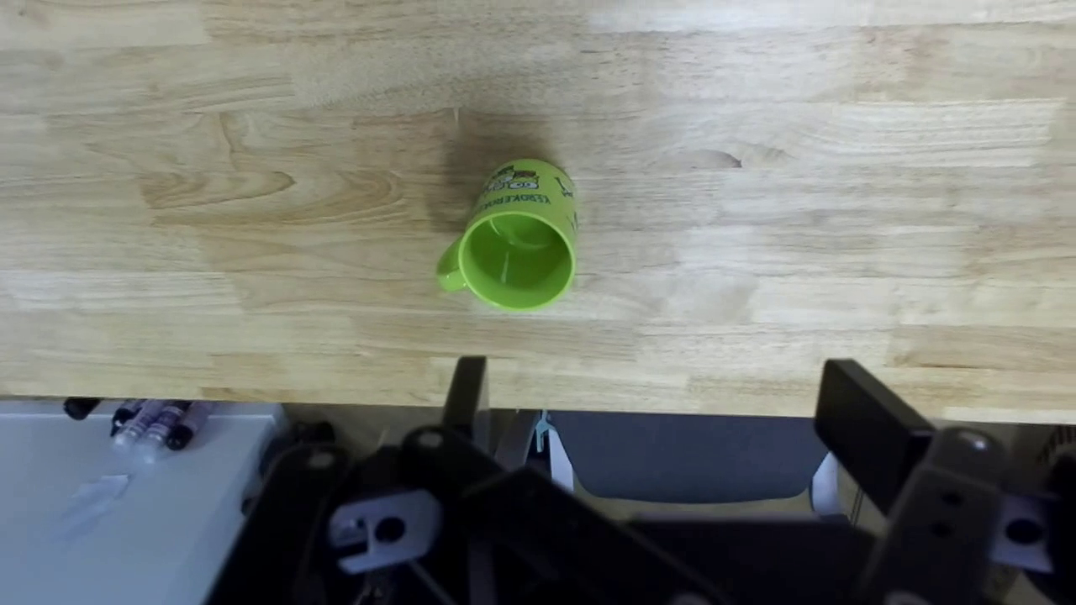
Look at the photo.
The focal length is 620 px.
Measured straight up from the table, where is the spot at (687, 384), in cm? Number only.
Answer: 0.0
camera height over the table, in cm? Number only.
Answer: 47.2
